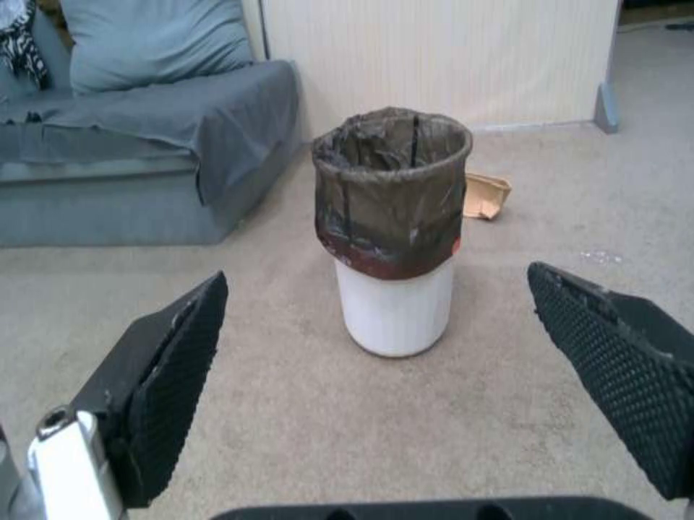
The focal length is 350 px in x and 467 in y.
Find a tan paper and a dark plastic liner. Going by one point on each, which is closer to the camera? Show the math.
Tan paper: pixel (488, 192), depth ≈ 90.9 cm
Dark plastic liner: pixel (408, 192), depth ≈ 42.0 cm
Comparison: 42.0 < 90.9
Closer: dark plastic liner
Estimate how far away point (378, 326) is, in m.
0.56
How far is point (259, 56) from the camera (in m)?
1.56
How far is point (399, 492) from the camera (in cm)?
41.9
